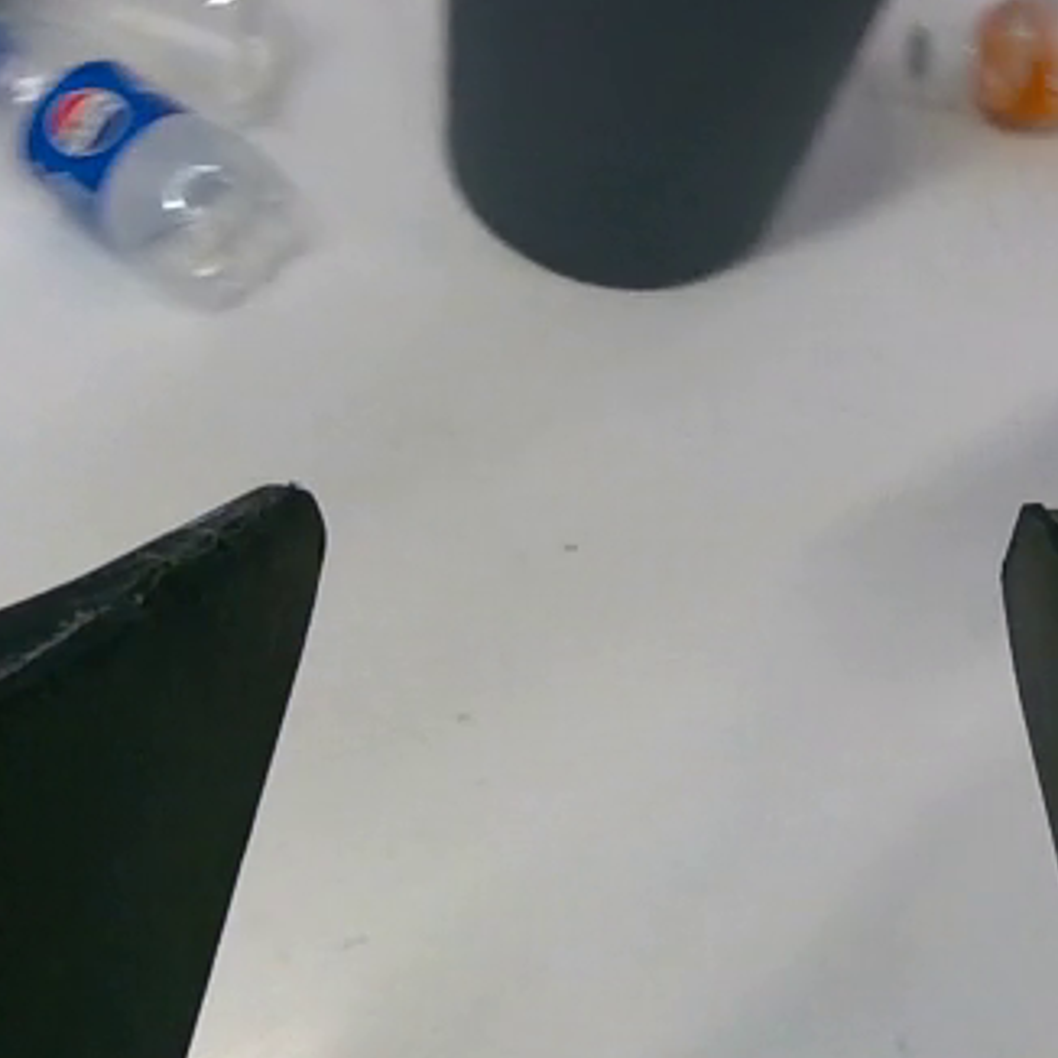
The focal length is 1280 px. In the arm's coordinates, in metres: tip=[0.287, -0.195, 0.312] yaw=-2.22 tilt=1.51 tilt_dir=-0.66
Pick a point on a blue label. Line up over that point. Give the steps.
Blue label: at (98, 111)
Where the gripper would land: (462, 1001)
Gap right in the picture ~ -0.171 m
Gap up in the picture ~ 0.277 m
Picture right, in the arm's axes = (cos(yaw), sin(yaw)) = (cos(-2.22), sin(-2.22)) = (-0.605, -0.797)
Picture up, in the arm's axes = (-sin(yaw), cos(yaw)) = (0.797, -0.605)
Move = gap right * picture right + gap up * picture up = -0.171 * (-0.605, -0.797) + 0.277 * (0.797, -0.605) = (0.324, -0.031) m
Goal = tip + move = (0.287, -0.195) + (0.324, -0.031) = (0.611, -0.226) m
Distance to move = sqrt(0.324**2 + (-0.031)**2) = 0.325 m
Lined up already (within 0.02 m)? 0.325 >= 0.02, so no
